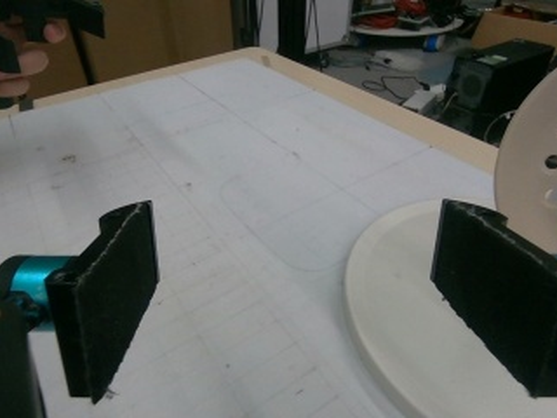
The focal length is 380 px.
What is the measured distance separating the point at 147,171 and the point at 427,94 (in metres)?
1.646

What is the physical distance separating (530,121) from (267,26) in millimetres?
2174

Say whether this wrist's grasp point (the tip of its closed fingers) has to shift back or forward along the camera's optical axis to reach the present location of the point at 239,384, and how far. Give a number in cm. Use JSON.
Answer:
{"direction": "forward", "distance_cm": 10.2}

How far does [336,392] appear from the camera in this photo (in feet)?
0.693

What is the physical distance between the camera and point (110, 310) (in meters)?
0.073

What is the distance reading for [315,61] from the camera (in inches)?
96.57

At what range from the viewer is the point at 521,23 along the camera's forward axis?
2.104 m

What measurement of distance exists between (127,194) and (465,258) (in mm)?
328

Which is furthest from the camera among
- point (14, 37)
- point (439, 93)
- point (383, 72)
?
point (383, 72)

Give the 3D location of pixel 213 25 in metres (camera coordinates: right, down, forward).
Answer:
(-0.330, -0.927, 1.884)

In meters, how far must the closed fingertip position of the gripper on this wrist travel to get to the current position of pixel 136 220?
0.044

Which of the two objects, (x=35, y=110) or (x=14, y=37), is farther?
(x=35, y=110)

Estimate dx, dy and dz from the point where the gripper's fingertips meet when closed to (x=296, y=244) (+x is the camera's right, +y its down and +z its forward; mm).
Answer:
(12, 22, 190)

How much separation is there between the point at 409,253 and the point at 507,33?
246.2 centimetres

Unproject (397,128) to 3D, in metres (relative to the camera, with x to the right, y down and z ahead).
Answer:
(0.145, -0.099, 0.472)

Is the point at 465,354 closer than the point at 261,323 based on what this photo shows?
Yes

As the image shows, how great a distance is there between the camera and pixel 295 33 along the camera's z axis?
54.40 inches

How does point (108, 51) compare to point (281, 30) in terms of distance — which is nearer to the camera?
point (281, 30)

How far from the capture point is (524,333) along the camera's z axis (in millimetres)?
73

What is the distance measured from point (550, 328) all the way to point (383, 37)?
3.051 m

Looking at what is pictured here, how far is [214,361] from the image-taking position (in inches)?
8.86

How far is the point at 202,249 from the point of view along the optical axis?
0.298 meters

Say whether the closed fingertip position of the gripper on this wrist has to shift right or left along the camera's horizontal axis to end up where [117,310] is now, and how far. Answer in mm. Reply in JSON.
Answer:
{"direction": "left", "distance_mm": 35}

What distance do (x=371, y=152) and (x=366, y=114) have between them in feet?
0.404

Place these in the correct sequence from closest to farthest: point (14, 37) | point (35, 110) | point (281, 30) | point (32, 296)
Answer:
point (32, 296) → point (14, 37) → point (35, 110) → point (281, 30)

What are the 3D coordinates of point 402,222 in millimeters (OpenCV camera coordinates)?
(97, 10, 304)

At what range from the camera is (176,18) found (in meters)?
1.751
